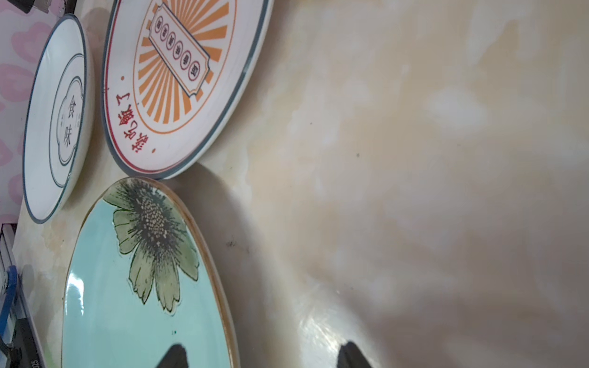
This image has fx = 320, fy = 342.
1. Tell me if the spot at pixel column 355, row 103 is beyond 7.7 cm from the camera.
yep
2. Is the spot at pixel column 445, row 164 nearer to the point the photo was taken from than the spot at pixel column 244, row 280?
yep
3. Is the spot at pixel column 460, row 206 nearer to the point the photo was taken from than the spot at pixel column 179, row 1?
yep
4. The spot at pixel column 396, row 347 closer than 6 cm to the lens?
nope
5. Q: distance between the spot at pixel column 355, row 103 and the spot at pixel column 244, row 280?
9.1 cm
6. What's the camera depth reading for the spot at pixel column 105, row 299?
22.3 cm
